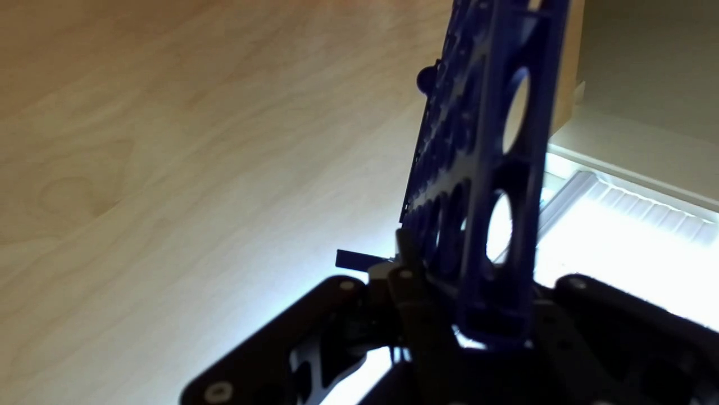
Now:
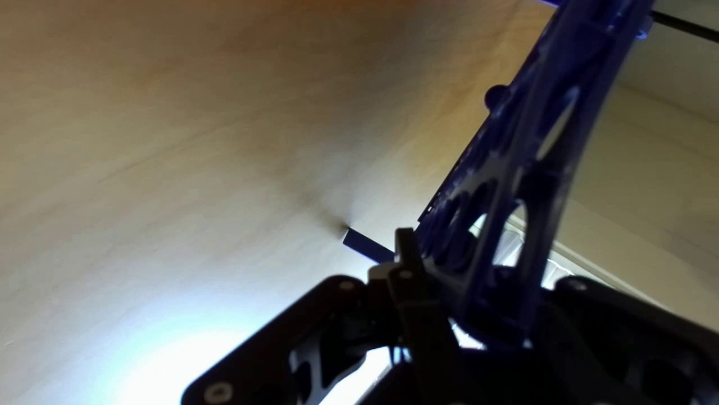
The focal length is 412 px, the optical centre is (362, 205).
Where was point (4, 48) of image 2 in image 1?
[124, 101]
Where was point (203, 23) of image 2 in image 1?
[207, 65]
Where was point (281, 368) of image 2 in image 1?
on the gripper
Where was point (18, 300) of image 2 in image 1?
[157, 220]
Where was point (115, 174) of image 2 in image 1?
[185, 152]
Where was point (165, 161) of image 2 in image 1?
[210, 142]
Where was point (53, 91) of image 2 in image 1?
[146, 115]
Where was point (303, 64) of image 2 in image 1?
[281, 70]
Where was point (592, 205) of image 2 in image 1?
[678, 124]
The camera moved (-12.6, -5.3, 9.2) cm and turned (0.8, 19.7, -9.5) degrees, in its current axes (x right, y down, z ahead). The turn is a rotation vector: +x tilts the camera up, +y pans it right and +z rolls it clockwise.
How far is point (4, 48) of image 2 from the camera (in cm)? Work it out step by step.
Match in image 1: (124, 101)
Lens distortion: small
Corrected for the turn = (124, 101) rotated by (-0.8, -19.7, 9.5) degrees = (-90, 10)
Parallax in x = -90 - 4 = -94 px
Pixels from centre = -90 - 362 = -452 px
Depth = (focal length · move right - pixels from centre · move ahead) / parallax = (412 · (-12.6) - (-452) · 9.2) / (-94) = (-5191.2 - (-4158.4)) / (-94) = -1032.8 / (-94) = 11.0 cm
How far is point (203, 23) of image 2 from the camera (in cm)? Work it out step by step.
Match in image 1: (207, 65)
Lens distortion: small
Corrected for the turn = (207, 65) rotated by (-0.8, -19.7, 9.5) degrees = (48, 1)
Parallax in x = 48 - 203 = -155 px
Pixels from centre = 48 - 362 = -314 px
Depth = (focal length · move right - pixels from centre · move ahead) / parallax = (412 · (-12.6) - (-314) · 9.2) / (-155) = (-5191.2 - (-2888.8)) / (-155) = -2302.4 / (-155) = 14.9 cm
